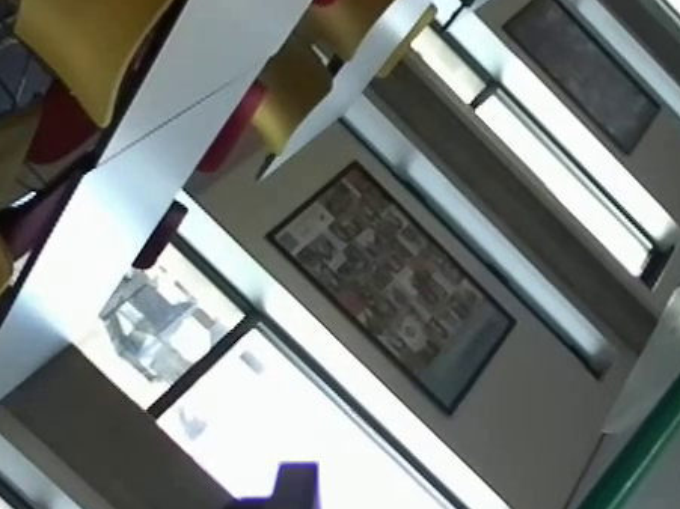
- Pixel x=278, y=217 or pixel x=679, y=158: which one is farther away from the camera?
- pixel x=679, y=158
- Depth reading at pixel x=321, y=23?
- 358 cm
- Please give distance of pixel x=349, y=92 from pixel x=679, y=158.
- 363 cm
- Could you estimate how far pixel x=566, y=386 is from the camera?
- 546 cm
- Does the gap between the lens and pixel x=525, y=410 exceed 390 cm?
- yes
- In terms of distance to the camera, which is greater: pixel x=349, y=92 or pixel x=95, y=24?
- pixel x=349, y=92
